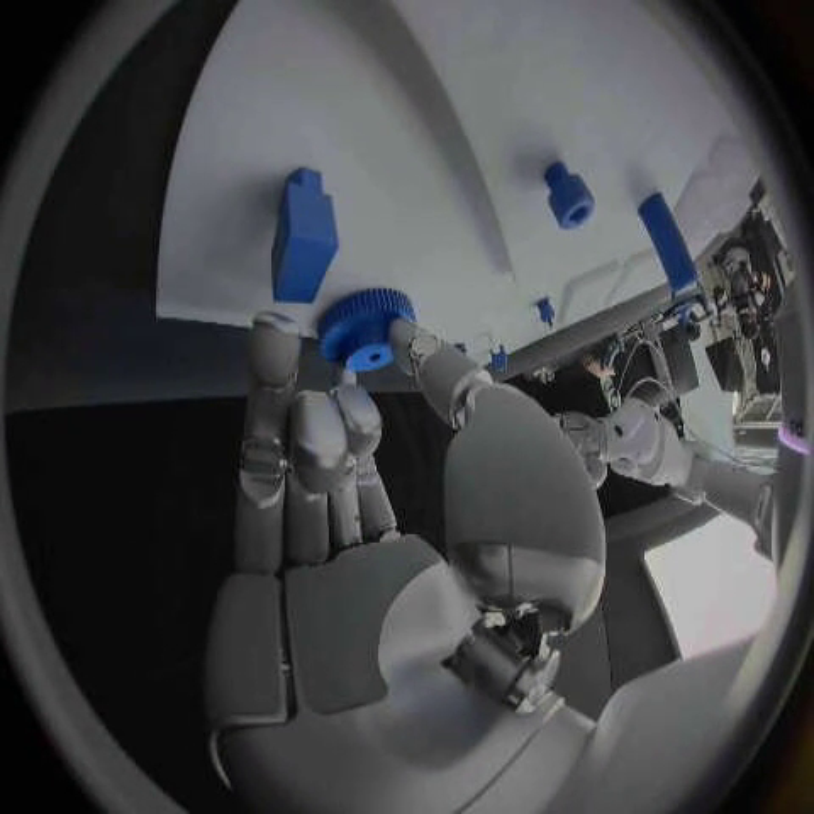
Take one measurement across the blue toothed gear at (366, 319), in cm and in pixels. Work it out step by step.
Real span ≈ 4.3 cm
Edges: (344, 361), (384, 289)
Span in pixels = √((384 − 344)² + (361 − 289)²) = 82 px
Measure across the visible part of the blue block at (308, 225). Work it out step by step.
Real span ≈ 3.2 cm
Edges: (295, 300), (318, 173)
Span in pixels = √((318 − 295)² + (300 − 173)²) = 129 px
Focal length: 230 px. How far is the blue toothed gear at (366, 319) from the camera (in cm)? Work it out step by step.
Depth = focal length × real span ÷ span in pixels = 230 × 4.3 ÷ 82 = 12.1 cm
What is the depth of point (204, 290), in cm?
7.2
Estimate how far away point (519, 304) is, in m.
0.18
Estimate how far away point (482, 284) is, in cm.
13.6
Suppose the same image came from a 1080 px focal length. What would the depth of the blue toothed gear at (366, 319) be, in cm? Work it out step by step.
Depth = focal length × real span ÷ span in pixels = 1080 × 4.3 ÷ 82 = 56.6 cm
